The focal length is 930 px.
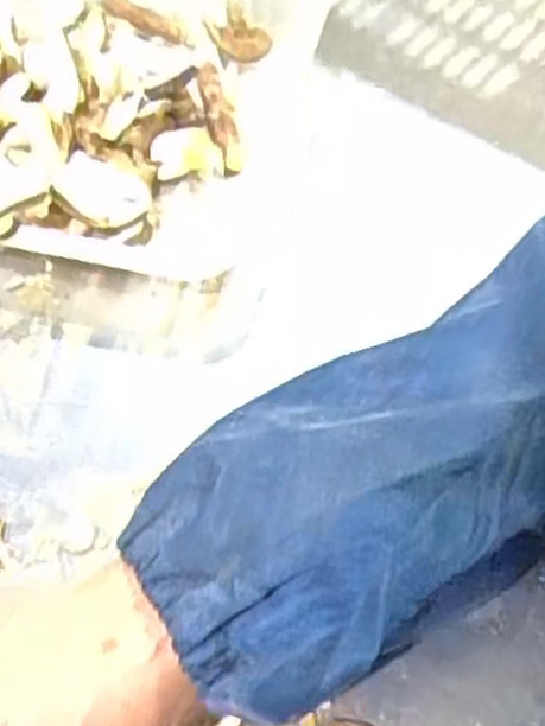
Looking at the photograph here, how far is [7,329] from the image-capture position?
0.44 meters

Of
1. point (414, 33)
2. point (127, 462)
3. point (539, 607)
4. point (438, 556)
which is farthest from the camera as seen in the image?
point (414, 33)

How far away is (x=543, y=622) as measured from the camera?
0.35 metres

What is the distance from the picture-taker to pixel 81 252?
0.43 metres

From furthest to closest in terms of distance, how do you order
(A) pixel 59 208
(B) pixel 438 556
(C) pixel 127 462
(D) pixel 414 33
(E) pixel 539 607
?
(D) pixel 414 33 > (A) pixel 59 208 > (C) pixel 127 462 > (E) pixel 539 607 > (B) pixel 438 556

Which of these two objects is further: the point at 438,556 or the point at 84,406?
the point at 84,406

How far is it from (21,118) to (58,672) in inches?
11.13

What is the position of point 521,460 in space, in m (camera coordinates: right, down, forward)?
(0.074, 0.029, 0.273)

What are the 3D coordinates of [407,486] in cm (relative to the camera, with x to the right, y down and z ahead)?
(3.8, 3.5, 25.9)

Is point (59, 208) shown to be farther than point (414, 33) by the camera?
No

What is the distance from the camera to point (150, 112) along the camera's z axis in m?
0.47

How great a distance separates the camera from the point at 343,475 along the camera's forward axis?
261mm

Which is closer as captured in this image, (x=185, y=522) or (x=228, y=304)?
(x=185, y=522)

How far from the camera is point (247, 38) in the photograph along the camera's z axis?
0.52 meters

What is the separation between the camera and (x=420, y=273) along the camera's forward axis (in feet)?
1.51

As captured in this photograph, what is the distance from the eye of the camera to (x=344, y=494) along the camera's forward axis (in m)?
0.26

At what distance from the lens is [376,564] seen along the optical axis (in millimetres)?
258

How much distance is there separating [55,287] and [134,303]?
39 millimetres

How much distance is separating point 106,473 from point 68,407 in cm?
3.9

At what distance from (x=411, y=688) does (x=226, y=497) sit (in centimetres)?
12.5

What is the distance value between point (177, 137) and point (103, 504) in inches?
7.40

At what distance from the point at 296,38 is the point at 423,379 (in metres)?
0.30

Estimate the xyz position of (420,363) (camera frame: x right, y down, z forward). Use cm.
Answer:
(4.6, 0.1, 29.0)
